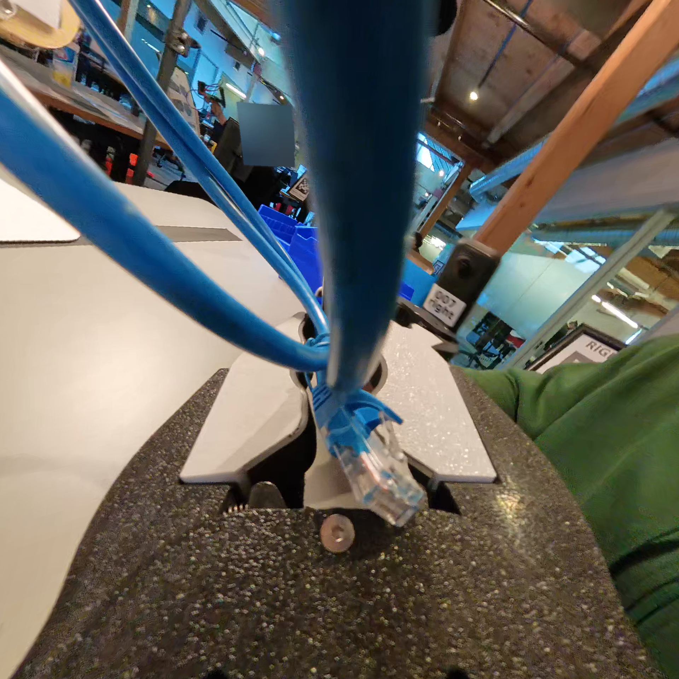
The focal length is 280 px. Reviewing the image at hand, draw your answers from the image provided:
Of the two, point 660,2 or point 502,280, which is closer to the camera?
point 660,2

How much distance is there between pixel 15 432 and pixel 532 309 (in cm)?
428.2

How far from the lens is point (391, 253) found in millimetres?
40

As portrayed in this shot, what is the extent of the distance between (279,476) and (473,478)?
45 millimetres

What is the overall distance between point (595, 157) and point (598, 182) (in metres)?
0.67

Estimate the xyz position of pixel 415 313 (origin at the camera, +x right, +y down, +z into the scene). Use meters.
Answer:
(0.071, -0.024, 0.267)

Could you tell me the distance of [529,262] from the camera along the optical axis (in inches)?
156.40

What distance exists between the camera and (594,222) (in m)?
4.15

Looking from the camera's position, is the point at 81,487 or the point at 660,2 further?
the point at 660,2

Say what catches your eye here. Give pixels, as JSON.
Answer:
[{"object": "cord", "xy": [147, 250]}]

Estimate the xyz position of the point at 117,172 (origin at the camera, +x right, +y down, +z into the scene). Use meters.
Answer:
(-1.590, -1.193, 2.039)

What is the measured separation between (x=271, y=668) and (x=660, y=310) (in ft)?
19.57

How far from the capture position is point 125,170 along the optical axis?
2.05 meters

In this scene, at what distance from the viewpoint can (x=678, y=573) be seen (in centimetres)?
19.8

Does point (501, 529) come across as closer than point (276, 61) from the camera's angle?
Yes

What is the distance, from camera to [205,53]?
195.27 inches

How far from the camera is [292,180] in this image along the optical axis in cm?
330.8

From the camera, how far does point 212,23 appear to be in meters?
4.80
